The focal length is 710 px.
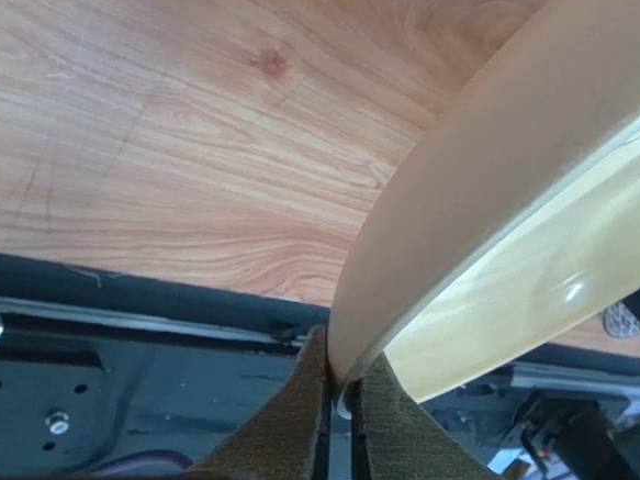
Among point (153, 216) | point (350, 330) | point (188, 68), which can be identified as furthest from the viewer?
point (153, 216)

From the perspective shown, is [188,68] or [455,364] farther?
[188,68]

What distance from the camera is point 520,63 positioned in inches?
3.55

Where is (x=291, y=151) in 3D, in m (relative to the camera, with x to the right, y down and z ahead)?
(-0.013, -0.041, 0.332)

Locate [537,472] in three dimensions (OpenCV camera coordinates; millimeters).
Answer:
(224, 240, 720)

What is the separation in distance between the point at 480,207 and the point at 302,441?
1.43 inches

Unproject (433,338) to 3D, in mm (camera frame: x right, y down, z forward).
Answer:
(31, 27, 191)

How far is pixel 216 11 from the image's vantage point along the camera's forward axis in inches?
10.71

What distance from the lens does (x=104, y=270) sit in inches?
12.71

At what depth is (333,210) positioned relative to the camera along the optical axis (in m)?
0.369

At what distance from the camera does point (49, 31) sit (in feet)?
0.815

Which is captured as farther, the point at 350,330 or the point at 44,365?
the point at 44,365

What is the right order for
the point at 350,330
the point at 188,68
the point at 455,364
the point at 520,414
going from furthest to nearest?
the point at 520,414 → the point at 188,68 → the point at 455,364 → the point at 350,330

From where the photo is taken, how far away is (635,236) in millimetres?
211

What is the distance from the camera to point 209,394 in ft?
1.342

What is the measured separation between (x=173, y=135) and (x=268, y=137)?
0.145ft

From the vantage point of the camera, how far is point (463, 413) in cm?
58.4

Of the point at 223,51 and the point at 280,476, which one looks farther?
the point at 223,51

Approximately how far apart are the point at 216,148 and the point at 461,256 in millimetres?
232

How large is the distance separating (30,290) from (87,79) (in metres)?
0.111

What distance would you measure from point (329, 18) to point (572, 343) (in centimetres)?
42.6

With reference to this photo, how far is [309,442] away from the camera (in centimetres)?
8.7

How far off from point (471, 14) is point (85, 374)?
25.0 cm
